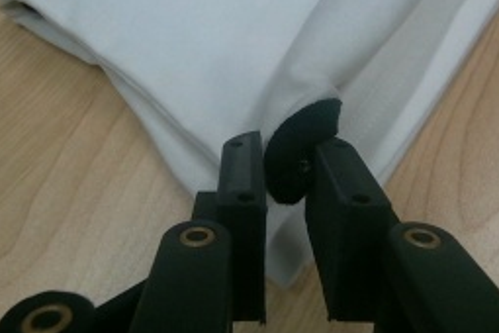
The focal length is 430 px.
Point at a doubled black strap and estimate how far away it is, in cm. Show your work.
Location: (308, 128)
Opposite edges: (272, 196), (322, 100)
Apparent span = √((322 − 272)² + (196 − 100)²) = 108 px
Real span ≈ 2.5 cm
Depth = focal length × real span / apparent span = 430 × 2.5 / 108 = 10.0 cm
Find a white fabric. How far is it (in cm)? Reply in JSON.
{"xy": [253, 6], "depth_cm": 15.8}
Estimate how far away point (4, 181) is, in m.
0.15
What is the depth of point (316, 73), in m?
0.13
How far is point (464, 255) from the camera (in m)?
0.06
